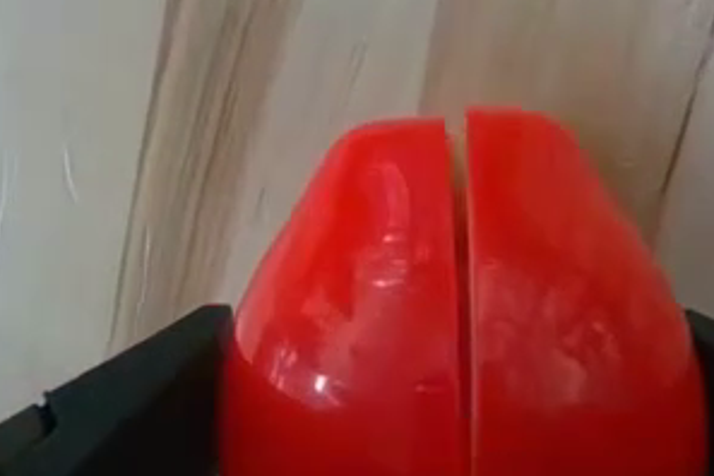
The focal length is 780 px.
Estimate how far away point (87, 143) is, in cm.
14.0
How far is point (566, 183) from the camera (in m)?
0.090
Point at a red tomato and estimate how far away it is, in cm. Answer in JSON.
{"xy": [460, 409], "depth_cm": 7.7}
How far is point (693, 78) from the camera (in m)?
0.118
